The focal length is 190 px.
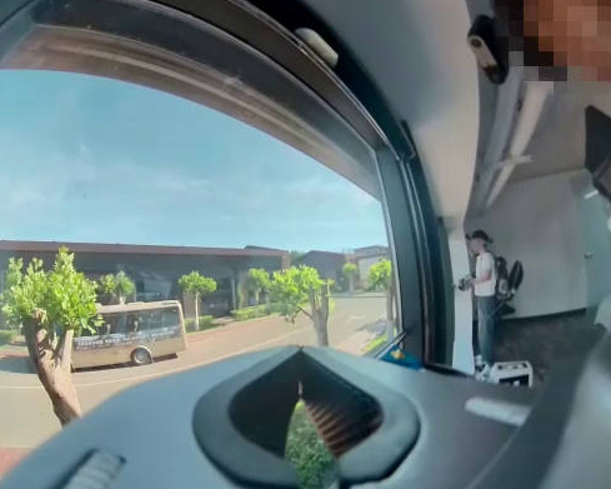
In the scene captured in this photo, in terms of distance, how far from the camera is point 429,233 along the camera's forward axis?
47.5cm

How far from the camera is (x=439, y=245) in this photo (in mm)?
473

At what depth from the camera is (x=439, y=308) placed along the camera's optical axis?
446 mm

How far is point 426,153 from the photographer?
66.3 centimetres

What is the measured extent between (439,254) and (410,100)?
0.434 metres

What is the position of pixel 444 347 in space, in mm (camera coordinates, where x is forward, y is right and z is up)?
(428, 400, -284)

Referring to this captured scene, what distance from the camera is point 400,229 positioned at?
1.654ft

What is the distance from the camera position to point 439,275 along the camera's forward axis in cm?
45.9

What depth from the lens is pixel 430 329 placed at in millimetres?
434

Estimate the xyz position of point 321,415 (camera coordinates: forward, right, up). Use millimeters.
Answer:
(79, 10, -92)

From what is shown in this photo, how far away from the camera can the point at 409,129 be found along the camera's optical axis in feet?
1.771

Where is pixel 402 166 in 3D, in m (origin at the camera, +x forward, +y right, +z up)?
(0.503, 0.283, 0.228)

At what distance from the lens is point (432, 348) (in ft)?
1.403
